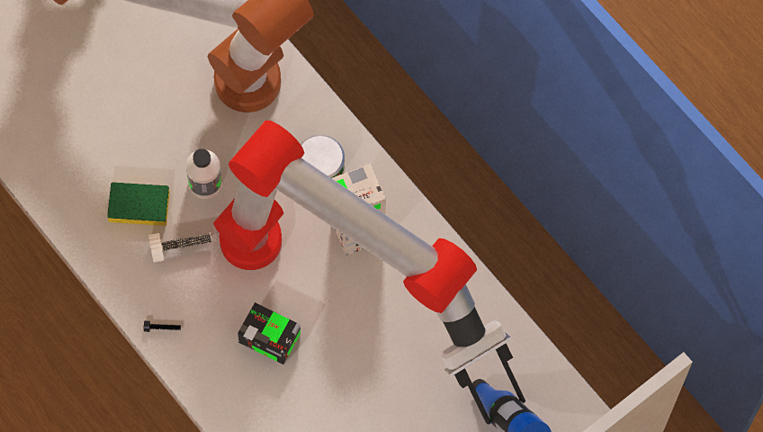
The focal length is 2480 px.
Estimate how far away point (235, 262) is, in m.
4.237
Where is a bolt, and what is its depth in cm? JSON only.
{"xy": [175, 244], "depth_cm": 424.3}
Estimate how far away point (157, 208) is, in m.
4.270
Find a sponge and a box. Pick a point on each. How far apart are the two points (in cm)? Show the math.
Sponge: pixel (139, 203), depth ≈ 427.3 cm
Box: pixel (269, 333), depth ≈ 416.5 cm
Gap across the image ≈ 31.7 cm
Depth gap = 427.3 − 416.5 = 10.8 cm
Total distance = √(gap across the image² + depth gap²) = √(31.7² + 10.8²) = 33.5 cm
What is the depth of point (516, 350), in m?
4.213
